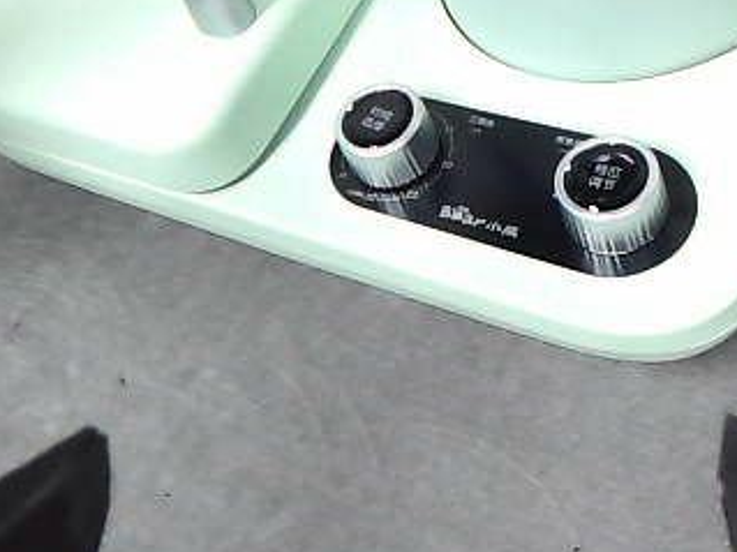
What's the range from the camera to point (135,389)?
The camera is 17.0 inches from point (135,389).
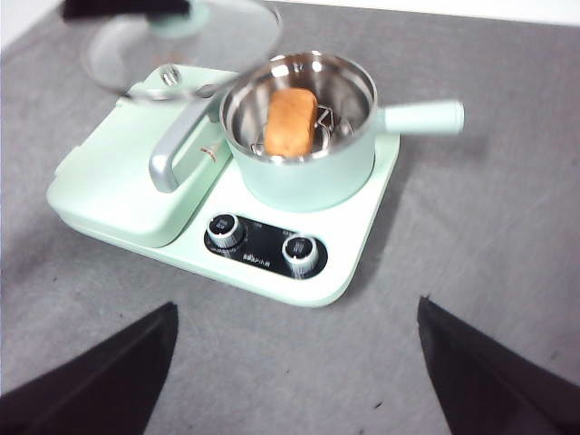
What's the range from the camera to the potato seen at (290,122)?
The camera is 15.5 inches from the potato seen at (290,122).
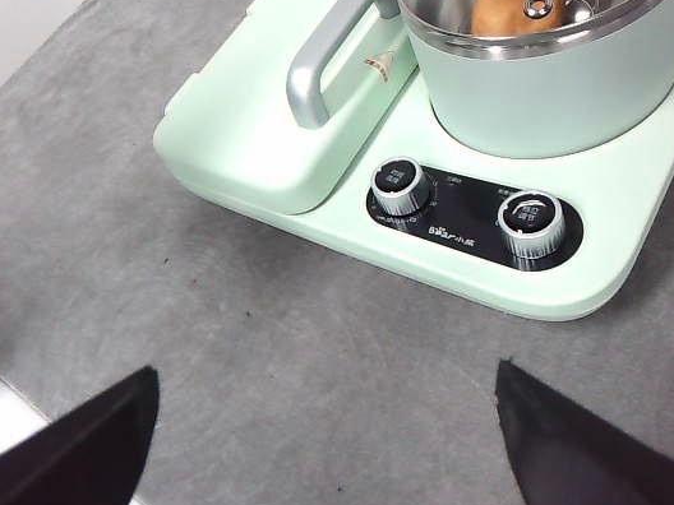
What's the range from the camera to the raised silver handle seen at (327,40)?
The camera is 14.8 inches from the raised silver handle seen at (327,40).
